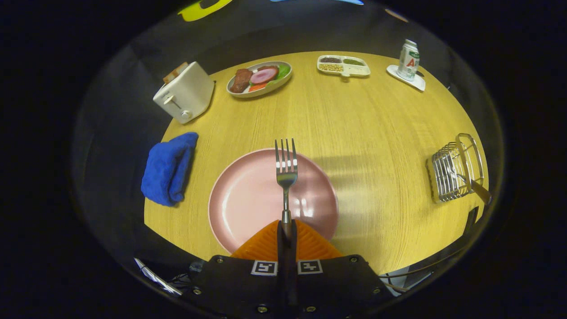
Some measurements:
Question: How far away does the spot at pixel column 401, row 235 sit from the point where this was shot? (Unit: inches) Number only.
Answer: 5.1

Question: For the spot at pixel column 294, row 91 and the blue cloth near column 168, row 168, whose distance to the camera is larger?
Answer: spot at pixel column 294, row 91

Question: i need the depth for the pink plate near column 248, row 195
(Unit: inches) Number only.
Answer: 8.5

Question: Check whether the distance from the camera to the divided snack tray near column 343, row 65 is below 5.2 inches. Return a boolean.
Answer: False

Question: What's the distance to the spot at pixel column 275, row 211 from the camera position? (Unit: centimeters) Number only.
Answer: 19.5

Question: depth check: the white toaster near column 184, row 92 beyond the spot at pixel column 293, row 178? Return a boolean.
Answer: True

